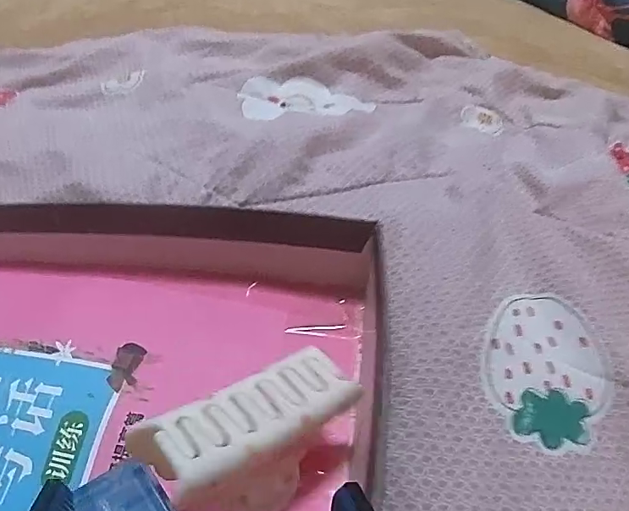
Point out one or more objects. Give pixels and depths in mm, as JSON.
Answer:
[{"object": "pink blanket", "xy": [546, 189], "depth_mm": 300}]

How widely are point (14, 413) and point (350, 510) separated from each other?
0.507 feet

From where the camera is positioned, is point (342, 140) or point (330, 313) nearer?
point (330, 313)

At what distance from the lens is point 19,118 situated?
14.58 inches

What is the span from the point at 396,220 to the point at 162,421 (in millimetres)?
171

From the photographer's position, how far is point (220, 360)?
0.209 m

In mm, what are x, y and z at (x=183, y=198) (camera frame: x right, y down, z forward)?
(-71, -33, 280)

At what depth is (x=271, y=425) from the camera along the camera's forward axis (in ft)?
0.486

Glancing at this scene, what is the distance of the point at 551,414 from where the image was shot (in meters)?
0.184

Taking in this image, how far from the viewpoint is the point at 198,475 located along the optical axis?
12.9cm

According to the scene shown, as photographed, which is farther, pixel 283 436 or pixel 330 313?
pixel 330 313

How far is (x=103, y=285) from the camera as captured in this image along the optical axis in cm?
24.1

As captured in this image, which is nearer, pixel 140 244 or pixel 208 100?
pixel 140 244

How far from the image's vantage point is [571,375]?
7.78 inches

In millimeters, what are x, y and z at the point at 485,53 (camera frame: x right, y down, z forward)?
(178, -207, 479)

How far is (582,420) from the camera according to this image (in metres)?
0.182

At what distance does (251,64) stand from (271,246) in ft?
0.800

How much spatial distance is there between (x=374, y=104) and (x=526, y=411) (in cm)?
25.5
